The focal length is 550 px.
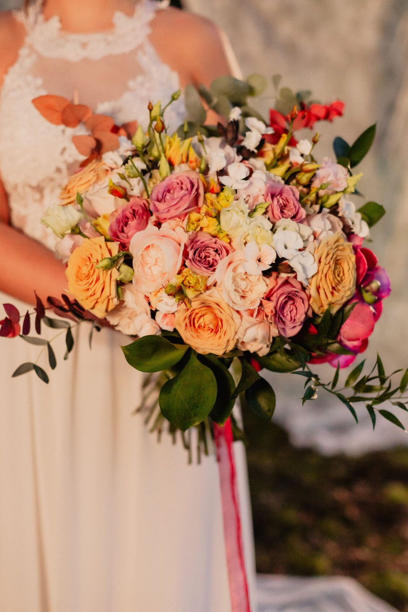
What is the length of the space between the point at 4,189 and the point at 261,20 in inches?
74.8

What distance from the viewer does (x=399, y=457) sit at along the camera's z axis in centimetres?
315

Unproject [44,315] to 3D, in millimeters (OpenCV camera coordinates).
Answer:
(-270, 16, 933)

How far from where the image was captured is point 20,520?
117cm

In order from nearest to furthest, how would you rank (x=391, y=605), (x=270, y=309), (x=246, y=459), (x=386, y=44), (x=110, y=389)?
(x=270, y=309) → (x=110, y=389) → (x=391, y=605) → (x=386, y=44) → (x=246, y=459)

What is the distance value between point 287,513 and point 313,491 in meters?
0.24

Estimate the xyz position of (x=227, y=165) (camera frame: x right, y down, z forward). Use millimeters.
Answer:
(38, -228, 894)

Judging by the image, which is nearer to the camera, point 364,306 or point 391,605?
point 364,306

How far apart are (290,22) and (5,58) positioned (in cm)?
183

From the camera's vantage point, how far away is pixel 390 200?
2.94 metres

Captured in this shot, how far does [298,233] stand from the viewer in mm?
815

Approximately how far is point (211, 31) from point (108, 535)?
1184mm

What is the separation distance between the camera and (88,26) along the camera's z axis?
128cm

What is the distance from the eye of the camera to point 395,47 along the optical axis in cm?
264

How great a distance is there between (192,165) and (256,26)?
2.08 m

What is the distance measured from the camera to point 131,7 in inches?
51.9

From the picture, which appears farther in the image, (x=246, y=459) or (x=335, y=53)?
(x=246, y=459)

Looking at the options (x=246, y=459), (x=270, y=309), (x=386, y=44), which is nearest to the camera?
(x=270, y=309)

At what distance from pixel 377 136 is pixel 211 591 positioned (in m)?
2.36

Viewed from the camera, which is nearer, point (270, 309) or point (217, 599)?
point (270, 309)

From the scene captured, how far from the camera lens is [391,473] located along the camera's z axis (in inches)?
118

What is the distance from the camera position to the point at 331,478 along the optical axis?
2.99m

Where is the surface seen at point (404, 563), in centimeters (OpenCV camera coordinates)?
(86, 110, 237)
